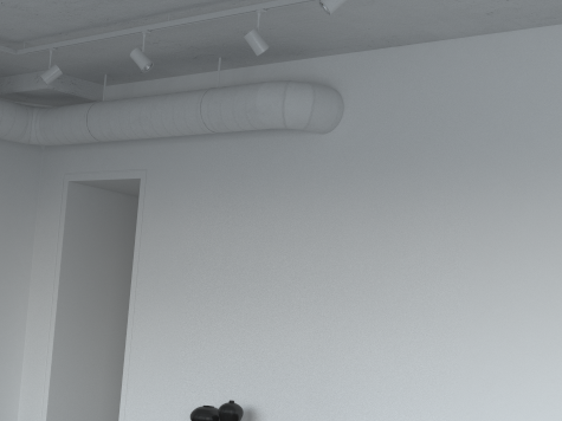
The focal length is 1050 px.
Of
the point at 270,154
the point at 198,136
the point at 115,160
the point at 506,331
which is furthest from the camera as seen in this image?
the point at 115,160

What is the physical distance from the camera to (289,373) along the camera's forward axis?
23.0 feet

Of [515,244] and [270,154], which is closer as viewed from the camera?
[515,244]

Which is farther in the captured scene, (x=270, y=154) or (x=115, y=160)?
(x=115, y=160)

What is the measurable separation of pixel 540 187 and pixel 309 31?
173cm

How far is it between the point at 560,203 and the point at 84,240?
14.9 feet

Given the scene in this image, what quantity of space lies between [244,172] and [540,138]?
2.30 metres

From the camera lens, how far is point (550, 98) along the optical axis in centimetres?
602

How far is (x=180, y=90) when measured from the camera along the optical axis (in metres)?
8.12

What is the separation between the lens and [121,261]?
9.36 metres

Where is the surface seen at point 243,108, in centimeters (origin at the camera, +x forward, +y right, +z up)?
(702, -25, 67)

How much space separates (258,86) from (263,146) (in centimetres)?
59

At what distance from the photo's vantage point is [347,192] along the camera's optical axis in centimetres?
689

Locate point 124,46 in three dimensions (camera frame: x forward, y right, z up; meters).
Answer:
(7.37, -1.09, 1.13)

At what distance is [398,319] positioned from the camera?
6486 mm

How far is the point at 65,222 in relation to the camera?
8.91 meters

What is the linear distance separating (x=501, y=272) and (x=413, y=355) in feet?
2.50

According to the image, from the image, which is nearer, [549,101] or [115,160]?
[549,101]

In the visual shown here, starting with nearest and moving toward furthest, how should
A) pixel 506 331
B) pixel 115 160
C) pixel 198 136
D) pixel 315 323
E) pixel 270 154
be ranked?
pixel 506 331, pixel 315 323, pixel 270 154, pixel 198 136, pixel 115 160

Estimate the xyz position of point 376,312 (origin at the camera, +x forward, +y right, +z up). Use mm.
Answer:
(6601, 604, -646)

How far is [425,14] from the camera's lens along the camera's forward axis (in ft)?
19.9

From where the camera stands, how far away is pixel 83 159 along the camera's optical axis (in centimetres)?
882

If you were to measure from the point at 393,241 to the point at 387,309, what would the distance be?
424 mm
